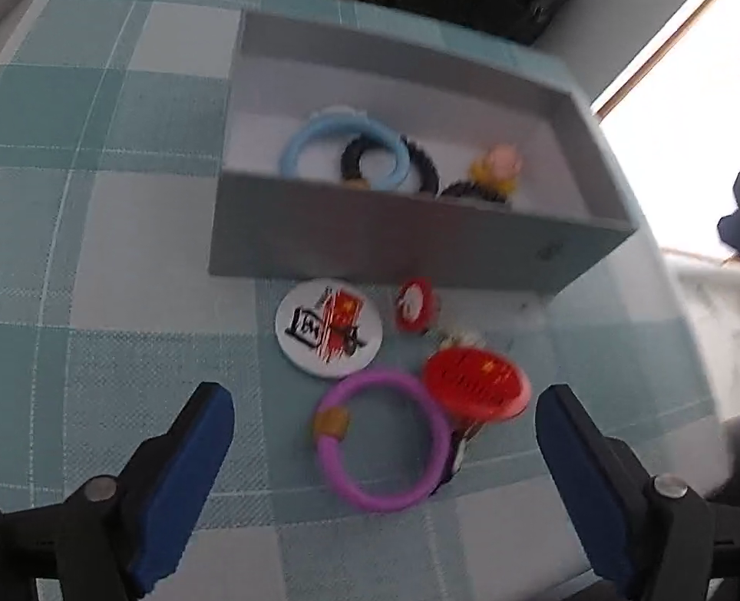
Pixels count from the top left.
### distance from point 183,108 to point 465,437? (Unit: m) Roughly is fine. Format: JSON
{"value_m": 0.20}

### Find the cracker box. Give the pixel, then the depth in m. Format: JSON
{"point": null, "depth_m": null}

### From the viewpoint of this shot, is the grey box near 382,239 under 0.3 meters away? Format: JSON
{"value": true}

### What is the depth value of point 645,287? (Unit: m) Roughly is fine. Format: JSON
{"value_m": 0.27}

